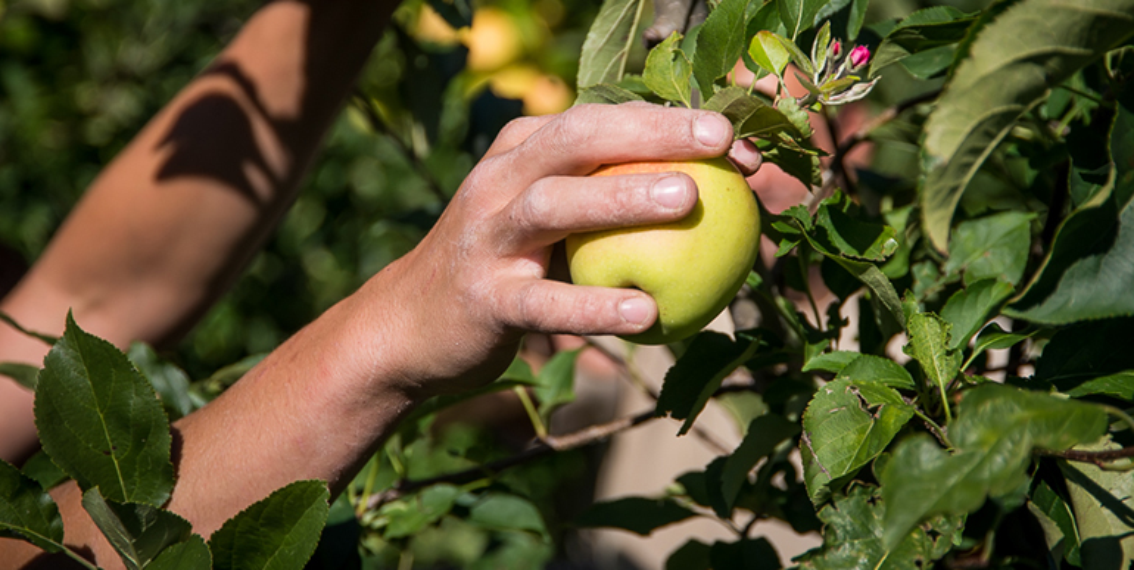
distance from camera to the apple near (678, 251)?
372 mm
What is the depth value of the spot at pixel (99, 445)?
425 mm
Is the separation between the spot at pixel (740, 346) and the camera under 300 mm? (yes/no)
no
